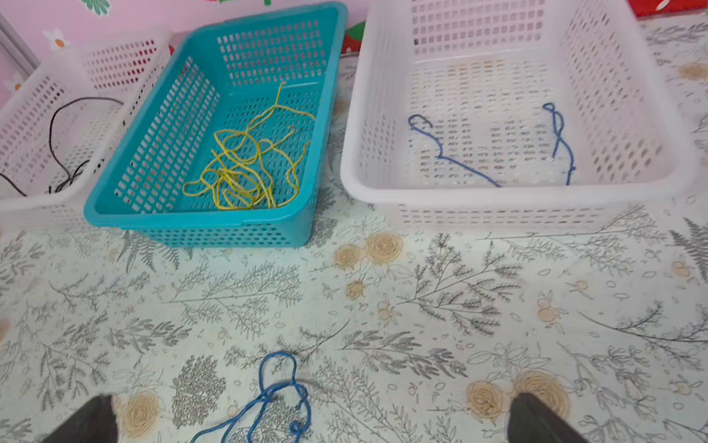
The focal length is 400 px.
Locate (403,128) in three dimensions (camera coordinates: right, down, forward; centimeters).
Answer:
(6.0, -11.2, 51.6)

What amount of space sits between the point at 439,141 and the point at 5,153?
25.46 inches

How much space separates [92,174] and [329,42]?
0.36 meters

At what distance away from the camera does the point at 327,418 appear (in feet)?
1.17

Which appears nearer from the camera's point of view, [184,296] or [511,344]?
[511,344]

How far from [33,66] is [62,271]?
1.752ft

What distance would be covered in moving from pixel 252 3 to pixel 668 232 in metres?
0.61

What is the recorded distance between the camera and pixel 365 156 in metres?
0.40

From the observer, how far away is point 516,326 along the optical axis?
37.3 centimetres

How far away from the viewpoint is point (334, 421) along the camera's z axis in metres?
0.36

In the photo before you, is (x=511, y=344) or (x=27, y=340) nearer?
(x=511, y=344)

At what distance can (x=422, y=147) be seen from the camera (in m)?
0.50

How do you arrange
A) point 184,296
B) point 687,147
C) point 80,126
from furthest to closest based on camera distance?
point 80,126
point 184,296
point 687,147

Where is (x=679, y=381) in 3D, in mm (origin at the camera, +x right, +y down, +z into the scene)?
(236, 108, 333)

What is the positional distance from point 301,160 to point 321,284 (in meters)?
0.17

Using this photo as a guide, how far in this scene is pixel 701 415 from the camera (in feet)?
1.05

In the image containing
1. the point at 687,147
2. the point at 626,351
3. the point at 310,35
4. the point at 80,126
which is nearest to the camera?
the point at 687,147

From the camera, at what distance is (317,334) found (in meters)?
0.40

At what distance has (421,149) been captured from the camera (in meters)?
0.50

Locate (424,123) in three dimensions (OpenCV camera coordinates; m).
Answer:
(0.087, -0.119, 0.521)

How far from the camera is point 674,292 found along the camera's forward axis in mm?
366

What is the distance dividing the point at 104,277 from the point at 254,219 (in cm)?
27.6

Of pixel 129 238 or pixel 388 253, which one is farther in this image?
pixel 129 238
